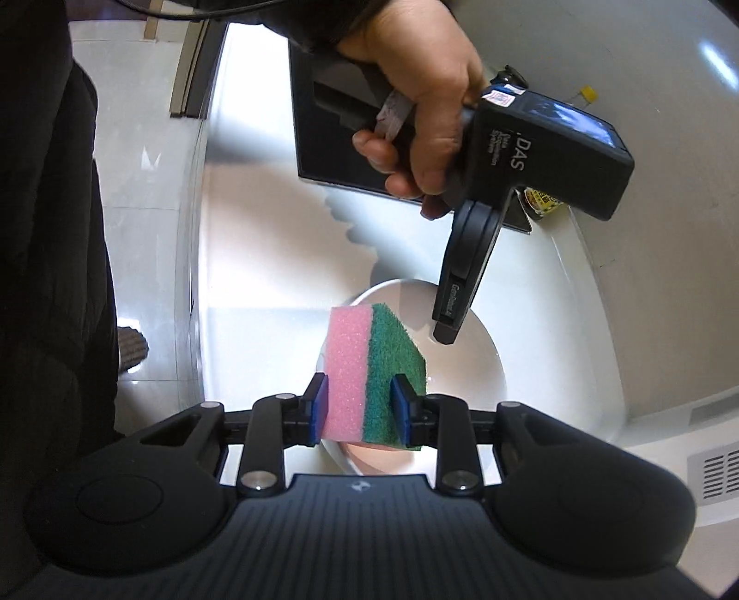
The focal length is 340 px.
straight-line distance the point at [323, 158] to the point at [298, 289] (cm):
12
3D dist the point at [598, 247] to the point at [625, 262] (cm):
6
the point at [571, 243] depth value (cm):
51
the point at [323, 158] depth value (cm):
27
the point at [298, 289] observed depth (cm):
22
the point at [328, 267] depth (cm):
24
